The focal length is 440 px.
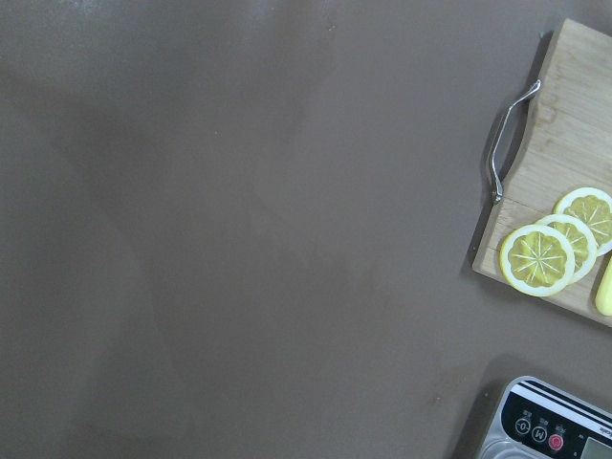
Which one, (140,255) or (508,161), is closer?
(140,255)

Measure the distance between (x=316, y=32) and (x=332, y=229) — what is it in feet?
0.577

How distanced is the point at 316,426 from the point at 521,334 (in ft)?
0.616

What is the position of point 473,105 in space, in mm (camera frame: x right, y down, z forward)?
(148, -112, 394)

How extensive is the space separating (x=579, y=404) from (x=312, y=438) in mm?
214

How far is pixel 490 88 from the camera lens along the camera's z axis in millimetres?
397

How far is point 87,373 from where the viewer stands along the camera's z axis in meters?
0.351

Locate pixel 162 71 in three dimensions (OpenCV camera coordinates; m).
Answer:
(-0.124, -0.138, 0.382)

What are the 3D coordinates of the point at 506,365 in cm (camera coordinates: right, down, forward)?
(16.7, 11.1, 37.0)

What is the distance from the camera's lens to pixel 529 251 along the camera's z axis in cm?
36.0

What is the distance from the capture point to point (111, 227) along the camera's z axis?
0.365 m

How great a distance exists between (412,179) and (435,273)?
8.3cm

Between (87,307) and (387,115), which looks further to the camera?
(387,115)

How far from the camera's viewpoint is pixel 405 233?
37.8 centimetres

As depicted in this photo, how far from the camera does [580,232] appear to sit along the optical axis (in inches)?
14.41

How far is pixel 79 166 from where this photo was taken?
369mm

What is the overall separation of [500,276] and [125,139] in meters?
0.331

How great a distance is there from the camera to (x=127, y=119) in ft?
1.234

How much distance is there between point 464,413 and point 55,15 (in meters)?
0.483

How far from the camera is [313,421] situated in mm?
357
